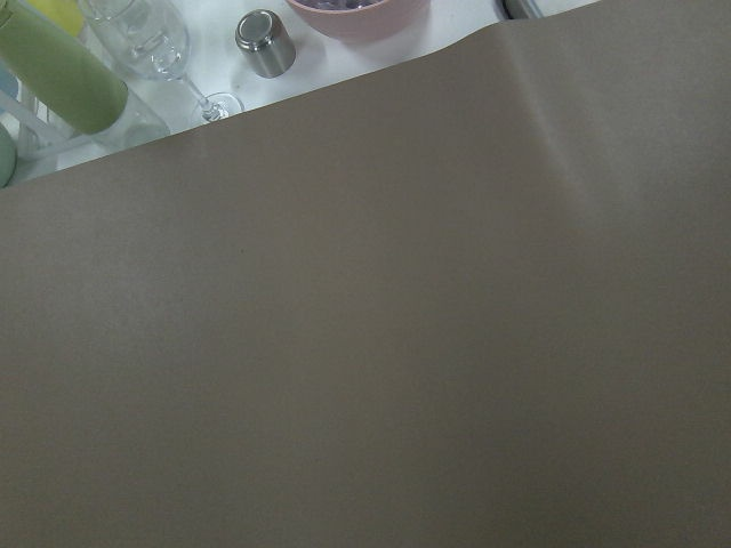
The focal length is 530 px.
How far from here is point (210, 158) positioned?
508mm

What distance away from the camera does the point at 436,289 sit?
0.426 m

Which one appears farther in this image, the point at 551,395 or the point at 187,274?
the point at 187,274

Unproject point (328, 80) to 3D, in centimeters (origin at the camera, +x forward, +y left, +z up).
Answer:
(63.2, 4.5, 23.4)

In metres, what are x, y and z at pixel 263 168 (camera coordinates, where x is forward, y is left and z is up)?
(0.493, 0.096, 0.101)

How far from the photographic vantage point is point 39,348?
484mm

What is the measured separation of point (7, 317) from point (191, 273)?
190mm

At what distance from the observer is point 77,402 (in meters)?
0.461

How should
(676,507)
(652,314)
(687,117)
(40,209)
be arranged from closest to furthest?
(676,507) → (652,314) → (687,117) → (40,209)

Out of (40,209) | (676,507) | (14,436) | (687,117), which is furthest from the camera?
(40,209)

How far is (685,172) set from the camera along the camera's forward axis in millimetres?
414

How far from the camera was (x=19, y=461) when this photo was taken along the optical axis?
0.455 m

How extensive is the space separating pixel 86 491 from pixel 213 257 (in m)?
0.219

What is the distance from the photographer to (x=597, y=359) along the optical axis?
15.24 inches

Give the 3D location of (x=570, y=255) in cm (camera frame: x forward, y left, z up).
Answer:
(41.3, -15.9, 1.7)

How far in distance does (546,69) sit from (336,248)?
242 millimetres

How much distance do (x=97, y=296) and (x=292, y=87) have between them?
12.99 inches

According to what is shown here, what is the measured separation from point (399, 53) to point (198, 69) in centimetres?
26.0

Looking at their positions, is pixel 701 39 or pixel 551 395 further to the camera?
pixel 701 39

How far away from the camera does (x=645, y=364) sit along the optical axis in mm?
379

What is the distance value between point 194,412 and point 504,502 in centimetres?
25.1

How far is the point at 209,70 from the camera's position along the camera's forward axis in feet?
2.210

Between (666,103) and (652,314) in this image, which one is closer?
(652,314)
